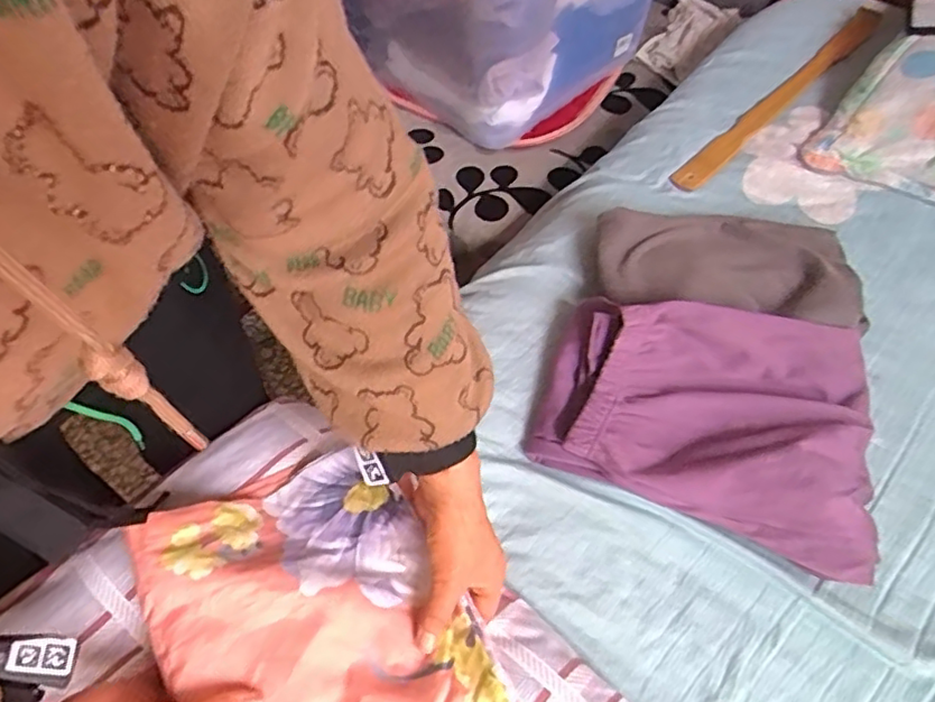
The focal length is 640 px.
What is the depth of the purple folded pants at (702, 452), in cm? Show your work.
Edges: (529, 418), (877, 549)
Physical span ≈ 36.0 cm
Span in the image = √((877 - 529)² + (549 - 418)²) = 372 px
Distance from the camera = focal length × physical span / span in the image = 640 × 36.0 / 372 = 61.9 cm
